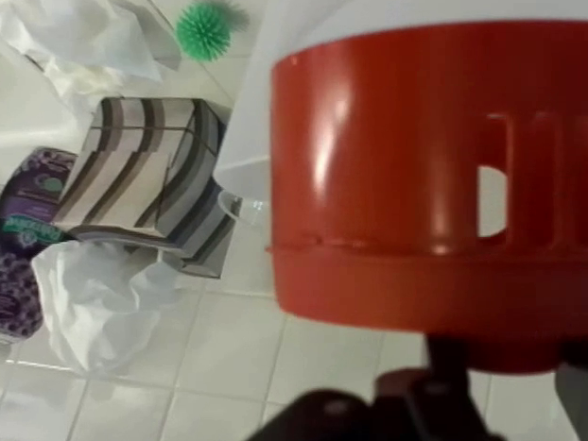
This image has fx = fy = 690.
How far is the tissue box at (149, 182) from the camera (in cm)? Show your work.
Real span ≈ 13.7 cm
Opposite edges: (134, 247), (170, 97)
Span in pixels = √((170 - 134)² + (247 - 97)²) = 154 px
Depth = focal length × real span / span in pixels = 690 × 13.7 / 154 = 61.4 cm
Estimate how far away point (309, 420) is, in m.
0.114
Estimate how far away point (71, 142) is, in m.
0.757
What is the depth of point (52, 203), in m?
0.757
